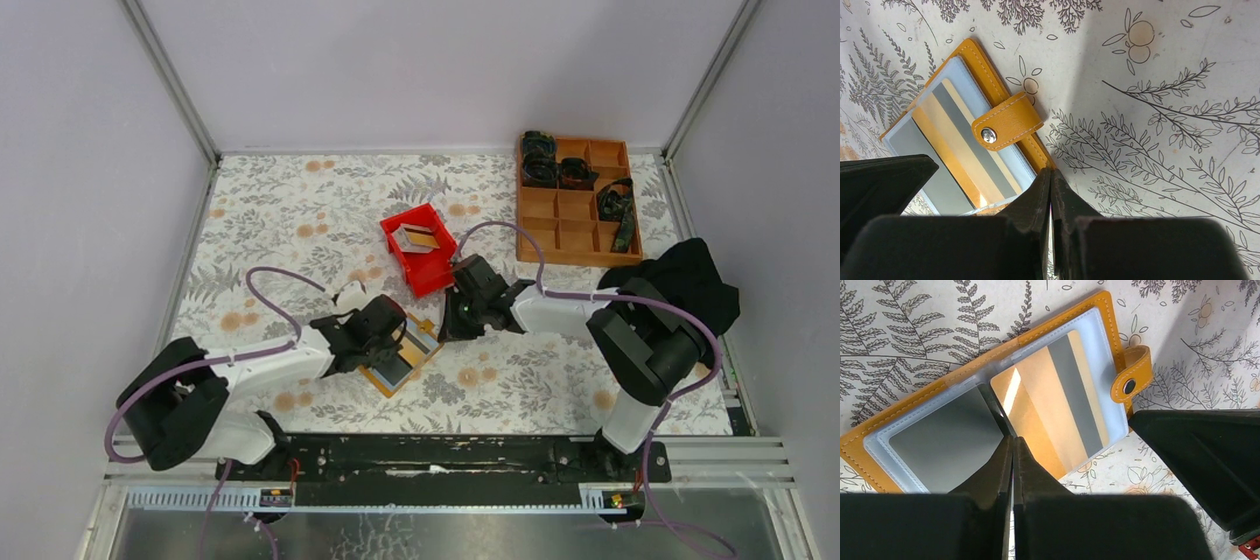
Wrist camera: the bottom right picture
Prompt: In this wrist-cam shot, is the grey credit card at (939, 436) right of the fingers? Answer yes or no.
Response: no

